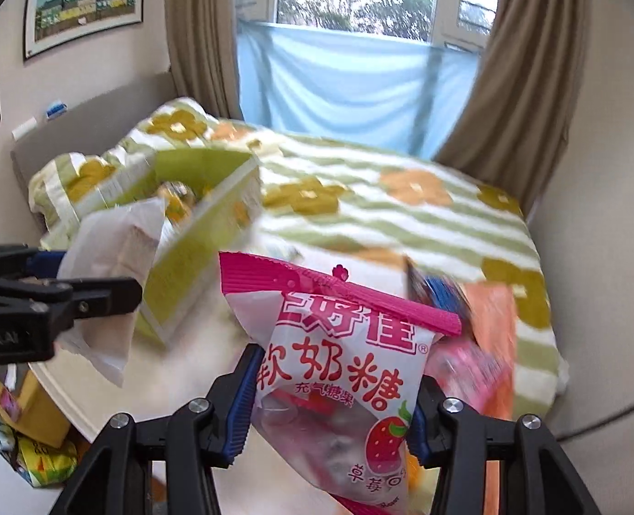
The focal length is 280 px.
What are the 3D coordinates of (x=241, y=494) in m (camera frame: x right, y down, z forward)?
(-0.076, 0.229, 0.194)

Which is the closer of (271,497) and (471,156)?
(271,497)

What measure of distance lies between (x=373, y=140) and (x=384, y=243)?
3.164ft

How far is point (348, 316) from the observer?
95 millimetres

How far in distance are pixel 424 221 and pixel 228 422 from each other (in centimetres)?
87.6

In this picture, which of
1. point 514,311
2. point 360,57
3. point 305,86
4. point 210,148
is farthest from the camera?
point 305,86

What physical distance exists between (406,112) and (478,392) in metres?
1.450

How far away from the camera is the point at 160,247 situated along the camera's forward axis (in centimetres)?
25.9

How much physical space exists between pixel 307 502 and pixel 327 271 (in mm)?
314

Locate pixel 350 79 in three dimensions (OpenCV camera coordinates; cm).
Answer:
(17.3, -95.9, 128.2)

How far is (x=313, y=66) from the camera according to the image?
4.224 ft

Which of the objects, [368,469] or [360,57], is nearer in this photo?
[368,469]

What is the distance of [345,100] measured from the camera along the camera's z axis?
4.496ft

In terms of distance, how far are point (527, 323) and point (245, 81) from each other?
1.782 meters

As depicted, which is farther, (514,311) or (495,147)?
(495,147)

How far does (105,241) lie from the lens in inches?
4.69

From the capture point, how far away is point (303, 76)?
134.0cm

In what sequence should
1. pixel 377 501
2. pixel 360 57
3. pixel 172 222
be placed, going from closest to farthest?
pixel 377 501 < pixel 172 222 < pixel 360 57

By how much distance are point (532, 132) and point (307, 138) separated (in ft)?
3.498

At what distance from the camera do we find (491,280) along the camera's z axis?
662 mm

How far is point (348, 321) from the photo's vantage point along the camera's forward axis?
0.093 metres

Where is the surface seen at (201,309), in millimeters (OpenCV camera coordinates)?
(-159, 69, 357)

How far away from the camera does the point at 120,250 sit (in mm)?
124
